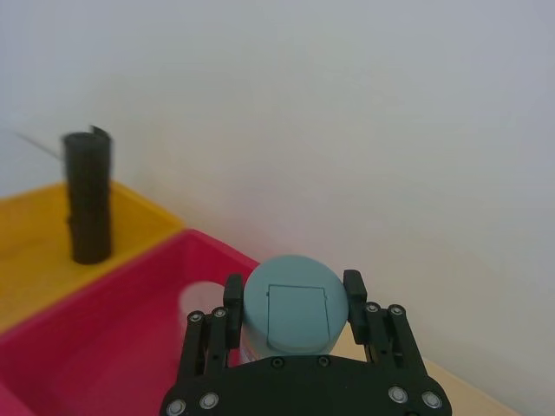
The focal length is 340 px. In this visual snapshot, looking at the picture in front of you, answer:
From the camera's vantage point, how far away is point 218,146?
44.5cm

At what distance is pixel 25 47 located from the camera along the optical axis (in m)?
0.604

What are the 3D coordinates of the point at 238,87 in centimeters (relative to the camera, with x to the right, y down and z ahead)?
(-4.7, -14.1, 39.9)

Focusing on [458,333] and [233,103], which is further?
[233,103]

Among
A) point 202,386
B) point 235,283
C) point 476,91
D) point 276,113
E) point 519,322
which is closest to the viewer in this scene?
point 202,386

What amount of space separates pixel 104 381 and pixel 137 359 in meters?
0.031

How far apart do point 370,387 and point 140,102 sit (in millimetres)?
497

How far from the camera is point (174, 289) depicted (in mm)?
382

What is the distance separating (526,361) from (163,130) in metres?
0.503

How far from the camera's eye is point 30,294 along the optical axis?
1.159 ft

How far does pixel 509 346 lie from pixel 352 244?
17.6 cm

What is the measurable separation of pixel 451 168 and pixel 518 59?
9.3 cm

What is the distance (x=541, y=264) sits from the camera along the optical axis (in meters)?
0.282

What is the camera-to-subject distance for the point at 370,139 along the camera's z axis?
0.332m

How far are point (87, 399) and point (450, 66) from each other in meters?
0.405

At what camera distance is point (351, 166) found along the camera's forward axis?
355 mm

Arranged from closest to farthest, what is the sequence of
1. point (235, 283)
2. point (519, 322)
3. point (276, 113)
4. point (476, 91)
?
point (235, 283)
point (476, 91)
point (519, 322)
point (276, 113)

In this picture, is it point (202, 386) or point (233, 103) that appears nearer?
point (202, 386)

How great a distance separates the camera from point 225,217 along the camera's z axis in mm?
474

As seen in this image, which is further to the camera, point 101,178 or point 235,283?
point 101,178

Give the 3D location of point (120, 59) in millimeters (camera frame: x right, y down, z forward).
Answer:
(-228, -215, 487)

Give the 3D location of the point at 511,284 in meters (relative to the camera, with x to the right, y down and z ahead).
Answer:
(0.208, 0.069, 0.302)

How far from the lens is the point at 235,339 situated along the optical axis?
0.473 ft
